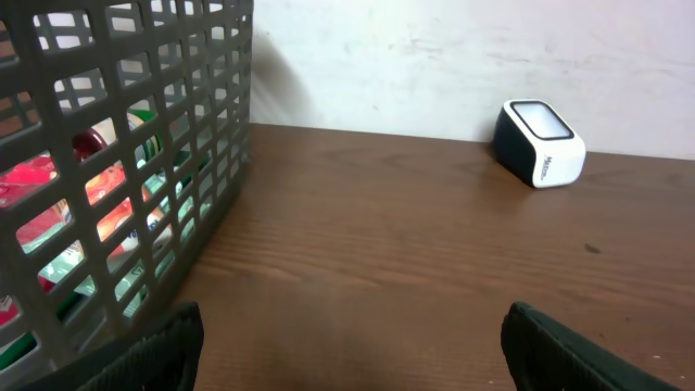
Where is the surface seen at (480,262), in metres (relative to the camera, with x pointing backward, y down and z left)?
(-0.355, 0.067, -0.131)

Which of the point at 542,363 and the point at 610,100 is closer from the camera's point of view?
the point at 542,363

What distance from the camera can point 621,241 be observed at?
402 mm

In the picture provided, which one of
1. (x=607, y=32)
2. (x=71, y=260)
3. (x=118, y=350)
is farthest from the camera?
(x=607, y=32)

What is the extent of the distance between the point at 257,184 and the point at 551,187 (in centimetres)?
40.3

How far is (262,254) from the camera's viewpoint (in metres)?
0.341

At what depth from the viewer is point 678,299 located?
0.332 meters

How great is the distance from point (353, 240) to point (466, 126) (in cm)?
34.6

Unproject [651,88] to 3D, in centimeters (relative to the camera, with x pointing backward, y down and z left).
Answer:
(-55.7, -17.1, -48.0)

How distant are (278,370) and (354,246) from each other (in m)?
0.147

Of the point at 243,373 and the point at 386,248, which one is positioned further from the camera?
the point at 386,248

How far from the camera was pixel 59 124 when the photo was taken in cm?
13.5

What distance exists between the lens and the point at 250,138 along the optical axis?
0.555 meters

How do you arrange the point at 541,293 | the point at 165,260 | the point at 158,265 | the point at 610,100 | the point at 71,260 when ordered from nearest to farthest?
the point at 71,260 < the point at 158,265 < the point at 165,260 < the point at 541,293 < the point at 610,100

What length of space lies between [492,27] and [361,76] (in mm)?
208

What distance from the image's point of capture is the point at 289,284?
0.312m

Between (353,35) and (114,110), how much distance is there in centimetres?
43.6

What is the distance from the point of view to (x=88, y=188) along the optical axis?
16.6 cm

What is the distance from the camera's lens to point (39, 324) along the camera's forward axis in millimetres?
144

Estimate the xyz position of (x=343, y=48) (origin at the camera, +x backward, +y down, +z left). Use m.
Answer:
(-0.544, -0.228, 0.010)

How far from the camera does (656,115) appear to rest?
58.0 centimetres

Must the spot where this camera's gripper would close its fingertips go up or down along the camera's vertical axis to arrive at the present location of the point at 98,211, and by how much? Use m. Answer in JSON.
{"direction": "up", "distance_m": 0.026}

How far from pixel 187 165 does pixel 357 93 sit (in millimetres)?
381

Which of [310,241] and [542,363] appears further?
[310,241]

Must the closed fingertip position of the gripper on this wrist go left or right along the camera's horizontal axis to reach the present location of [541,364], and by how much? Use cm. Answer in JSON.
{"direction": "right", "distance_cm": 4.4}

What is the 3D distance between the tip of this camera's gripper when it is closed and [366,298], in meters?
0.218

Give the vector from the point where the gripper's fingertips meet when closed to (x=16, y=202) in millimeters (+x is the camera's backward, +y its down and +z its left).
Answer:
(-31, -31, 120)
